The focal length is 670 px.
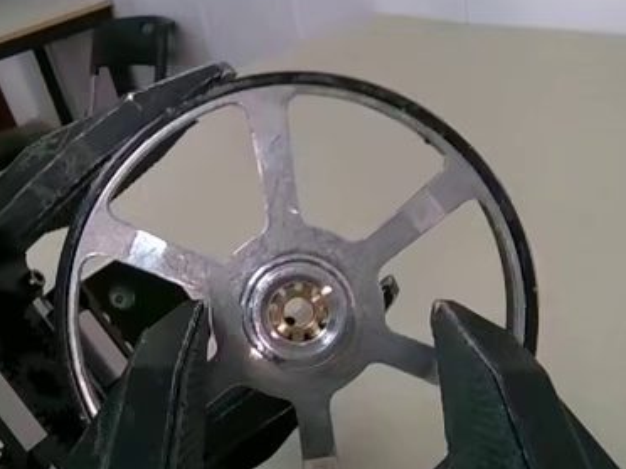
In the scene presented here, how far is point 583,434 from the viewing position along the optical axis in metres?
0.076

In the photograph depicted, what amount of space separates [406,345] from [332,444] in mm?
19

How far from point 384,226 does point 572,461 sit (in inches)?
1.69

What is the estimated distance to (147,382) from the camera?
78 mm

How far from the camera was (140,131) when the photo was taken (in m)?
0.111

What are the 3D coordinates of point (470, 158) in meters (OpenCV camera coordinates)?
(0.024, -0.012, 0.104)

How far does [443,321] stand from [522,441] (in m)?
0.024

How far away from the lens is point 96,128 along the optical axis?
117 mm

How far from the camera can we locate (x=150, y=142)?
11.1 centimetres

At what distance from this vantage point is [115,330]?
0.467 ft

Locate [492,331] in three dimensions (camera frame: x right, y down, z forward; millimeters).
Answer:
(24, 13, 92)

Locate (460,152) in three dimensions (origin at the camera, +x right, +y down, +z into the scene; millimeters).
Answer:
(22, -13, 103)

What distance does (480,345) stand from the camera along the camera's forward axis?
0.089 m

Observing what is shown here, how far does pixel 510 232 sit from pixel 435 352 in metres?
0.022

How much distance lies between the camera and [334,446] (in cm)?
10.5

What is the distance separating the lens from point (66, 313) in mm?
110
